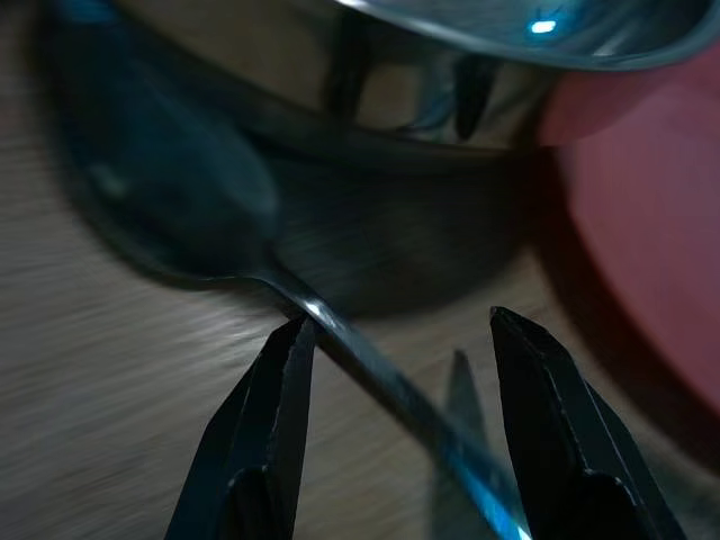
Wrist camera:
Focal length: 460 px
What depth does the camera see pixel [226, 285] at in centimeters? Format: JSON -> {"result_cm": 10.6}
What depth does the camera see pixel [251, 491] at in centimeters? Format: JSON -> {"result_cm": 6.5}
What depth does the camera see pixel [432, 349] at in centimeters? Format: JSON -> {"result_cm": 11.6}
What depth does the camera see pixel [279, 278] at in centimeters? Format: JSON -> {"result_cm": 10.6}
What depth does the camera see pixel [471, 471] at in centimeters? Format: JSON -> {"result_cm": 10.5}
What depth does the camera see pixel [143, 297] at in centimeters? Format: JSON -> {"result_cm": 10.1}
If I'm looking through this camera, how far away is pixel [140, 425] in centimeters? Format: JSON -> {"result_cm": 9.2}
